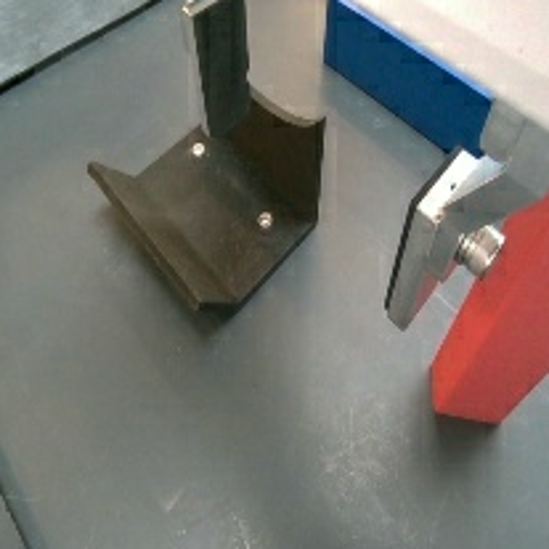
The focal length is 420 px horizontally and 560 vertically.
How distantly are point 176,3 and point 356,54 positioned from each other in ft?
0.66

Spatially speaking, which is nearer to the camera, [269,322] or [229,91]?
[229,91]

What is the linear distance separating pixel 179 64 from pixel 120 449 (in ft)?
0.88

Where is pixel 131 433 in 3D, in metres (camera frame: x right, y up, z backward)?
(-0.083, -0.069, -0.240)

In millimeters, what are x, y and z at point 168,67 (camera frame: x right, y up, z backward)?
(-98, 144, -386)

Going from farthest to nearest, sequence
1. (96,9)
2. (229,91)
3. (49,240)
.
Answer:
(96,9), (49,240), (229,91)

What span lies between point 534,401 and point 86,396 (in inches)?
10.64

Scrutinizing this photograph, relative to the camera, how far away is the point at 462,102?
302 millimetres

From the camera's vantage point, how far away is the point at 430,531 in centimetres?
21.5

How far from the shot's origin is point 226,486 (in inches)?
8.93

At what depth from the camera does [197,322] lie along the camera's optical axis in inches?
10.65

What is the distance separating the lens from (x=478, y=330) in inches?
7.41

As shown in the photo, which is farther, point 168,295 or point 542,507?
point 168,295

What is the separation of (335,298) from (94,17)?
31.8 cm

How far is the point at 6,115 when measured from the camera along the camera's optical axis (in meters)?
0.36

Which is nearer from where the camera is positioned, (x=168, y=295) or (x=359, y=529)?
(x=359, y=529)

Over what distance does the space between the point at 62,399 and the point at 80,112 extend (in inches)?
7.85

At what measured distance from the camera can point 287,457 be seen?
0.23 m

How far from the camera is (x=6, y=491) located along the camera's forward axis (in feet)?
0.75

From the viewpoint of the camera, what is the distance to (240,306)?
0.893 ft

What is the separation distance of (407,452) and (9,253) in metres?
0.29

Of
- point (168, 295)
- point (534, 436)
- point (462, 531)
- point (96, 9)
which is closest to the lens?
point (462, 531)

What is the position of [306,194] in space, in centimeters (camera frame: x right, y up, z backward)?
(2.2, 4.1, -28.5)
